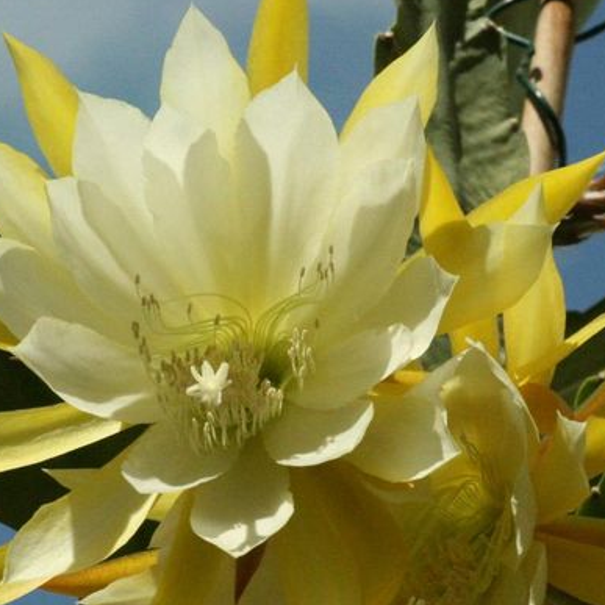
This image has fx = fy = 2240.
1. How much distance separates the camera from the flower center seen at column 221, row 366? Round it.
0.49 metres
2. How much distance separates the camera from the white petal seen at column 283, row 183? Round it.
0.49 metres
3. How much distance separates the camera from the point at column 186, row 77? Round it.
0.50 metres
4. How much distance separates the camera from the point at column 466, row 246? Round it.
0.48 metres
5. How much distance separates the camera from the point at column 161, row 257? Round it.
0.50 metres
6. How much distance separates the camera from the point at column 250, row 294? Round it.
0.51 metres
